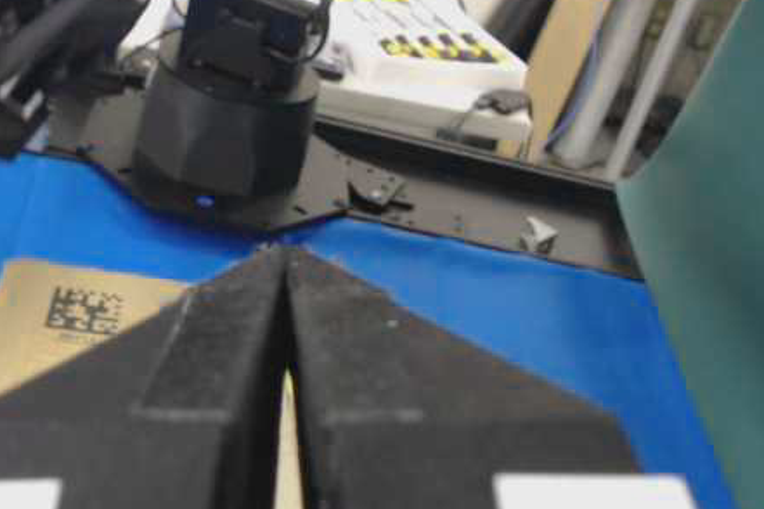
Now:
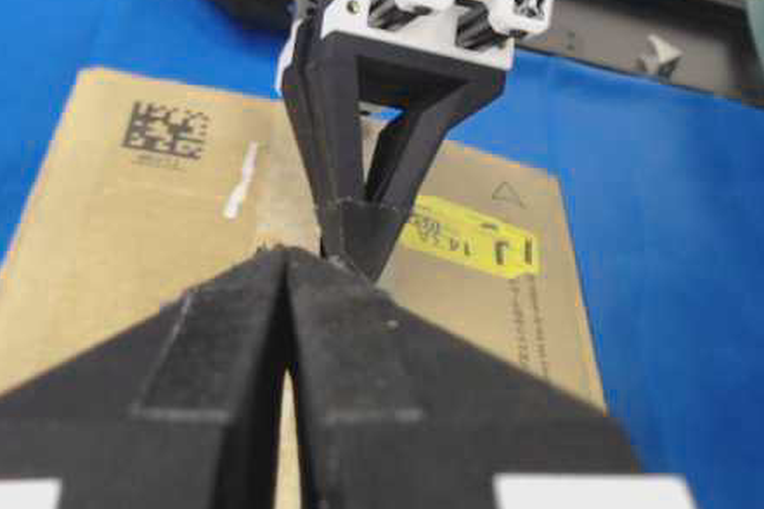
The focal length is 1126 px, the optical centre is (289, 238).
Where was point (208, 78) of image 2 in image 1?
[124, 266]
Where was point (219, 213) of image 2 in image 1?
hidden
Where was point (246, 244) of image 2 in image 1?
hidden
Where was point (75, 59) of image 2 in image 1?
[0, 253]
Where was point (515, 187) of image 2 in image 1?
hidden
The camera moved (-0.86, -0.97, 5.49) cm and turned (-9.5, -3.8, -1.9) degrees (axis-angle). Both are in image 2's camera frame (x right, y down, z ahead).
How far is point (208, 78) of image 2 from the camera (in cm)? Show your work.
Match in image 1: (124, 266)
Lens distortion: small
Corrected for the turn = (124, 266) rotated by (9.5, 3.8, 1.9) degrees = (201, 74)
Disparity in x = 201 - 208 = -7 px, too small to triangulate
Depth ≈ 66.7 cm
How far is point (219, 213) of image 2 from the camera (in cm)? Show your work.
Match in image 1: hidden, so can't triangulate
Depth ≈ 40.3 cm
